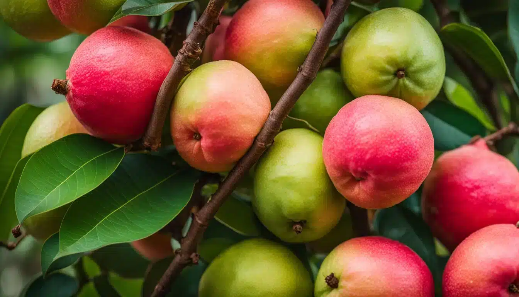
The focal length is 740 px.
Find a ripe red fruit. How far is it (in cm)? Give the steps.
Position in the image: (116, 81)
Edges: (94, 135), (137, 29)
Apparent span = √((137 − 94)² + (135 − 29)²) = 114 px
Real span ≈ 7.0 cm
Depth = focal length × real span / apparent span = 740 × 7.0 / 114 = 45.4 cm
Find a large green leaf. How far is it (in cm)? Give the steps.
Position in the image: (126, 205)
Edges: (60, 241), (197, 171)
Apparent span = √((197 − 60)² + (241 − 171)²) = 154 px
Real span ≈ 9.6 cm
Depth = focal length × real span / apparent span = 740 × 9.6 / 154 = 46.1 cm
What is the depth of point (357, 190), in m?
0.434
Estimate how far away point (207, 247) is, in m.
0.539
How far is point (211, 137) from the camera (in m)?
0.439
